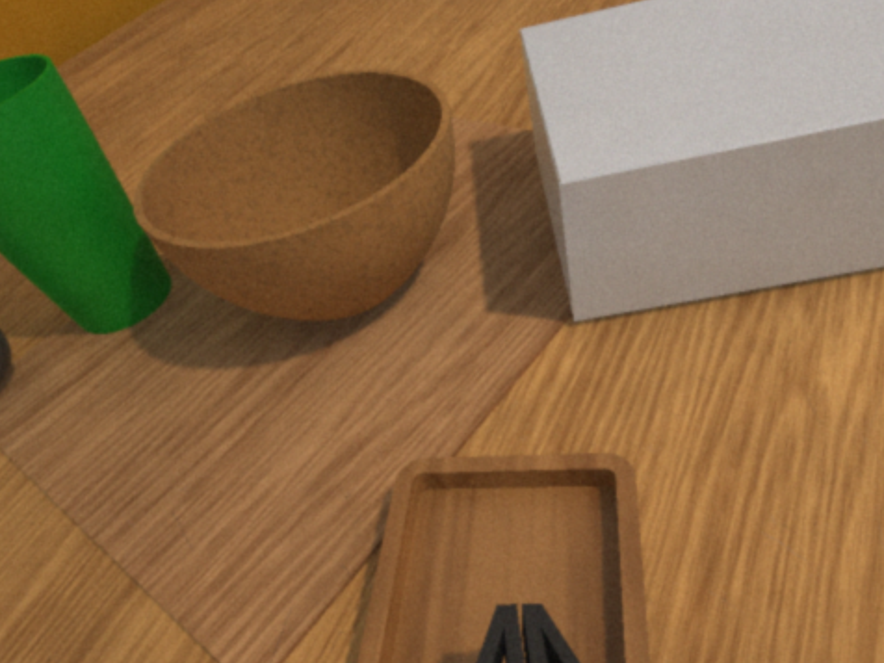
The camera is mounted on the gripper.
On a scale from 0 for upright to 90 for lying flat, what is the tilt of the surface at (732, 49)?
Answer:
About 90°
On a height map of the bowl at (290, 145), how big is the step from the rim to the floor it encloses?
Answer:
About 0.06 m
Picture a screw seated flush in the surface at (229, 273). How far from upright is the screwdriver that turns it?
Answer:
About 81°
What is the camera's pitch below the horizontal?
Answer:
About 42°
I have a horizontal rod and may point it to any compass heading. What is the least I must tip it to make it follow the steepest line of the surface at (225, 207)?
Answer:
About 65°
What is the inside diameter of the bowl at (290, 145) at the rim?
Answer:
About 0.12 m
